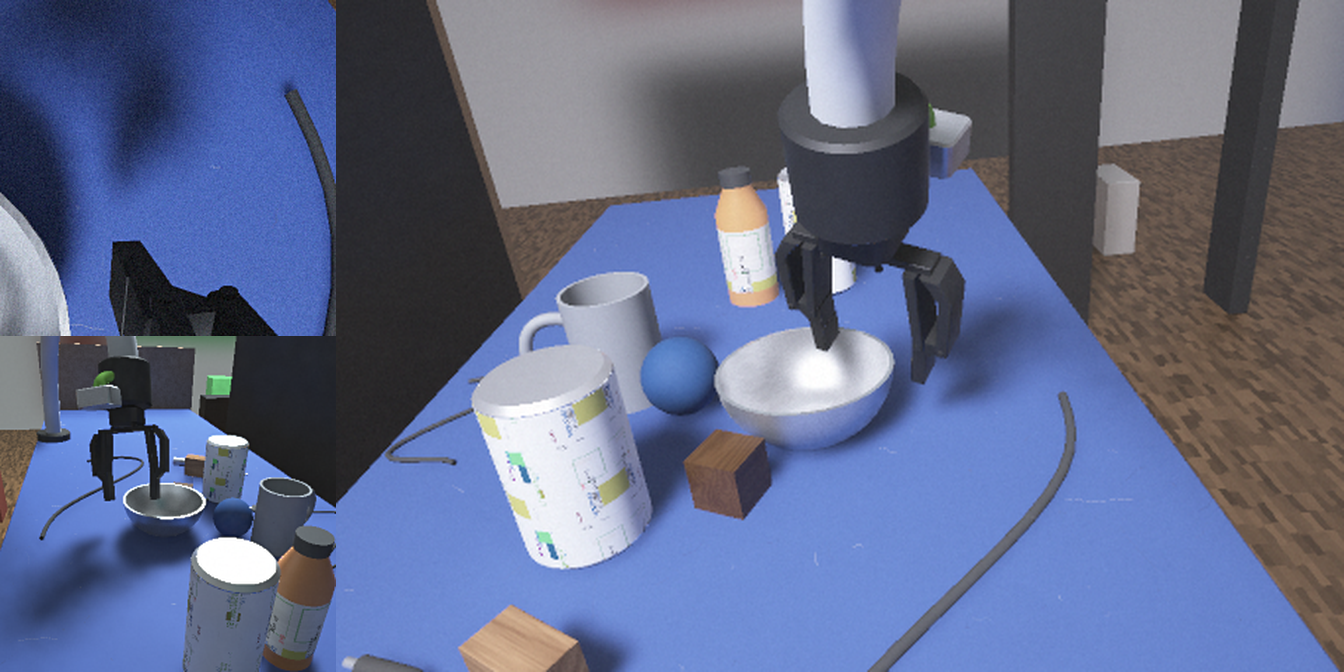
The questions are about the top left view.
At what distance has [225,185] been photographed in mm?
185

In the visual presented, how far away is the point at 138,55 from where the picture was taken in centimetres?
18.7

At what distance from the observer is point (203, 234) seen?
18.2cm

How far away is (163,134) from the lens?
0.605 ft
